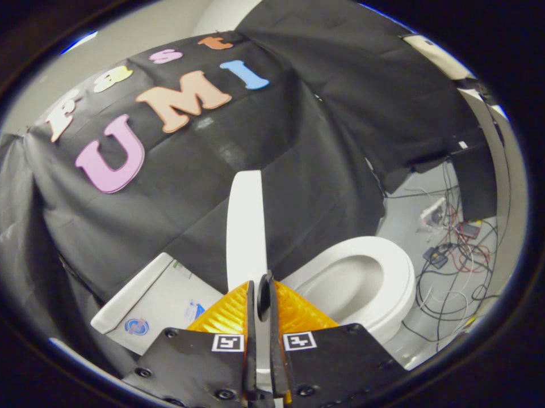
From where this photo was taken, how far away is the spot at pixel (391,166) in centimetres?
Answer:
95.4
Quick one: depth of the spot at pixel (254,72) in centimetres?
Answer:
74.3
Compute the depth of the spot at pixel (300,315) in camera coordinates. Report lengths in centimetres.
Answer:
8.6
In this picture, how far from the camera is the spot at pixel (254,134) in centimetres?
Answer:
74.7
Check whether the distance from the camera to the spot at pixel (217,160) is below 30 centimeters. Return a boolean.
Answer:
False
Quick one: the spot at pixel (302,335) nearer the lens than the spot at pixel (228,180)? Return a boolean.
Answer:
True
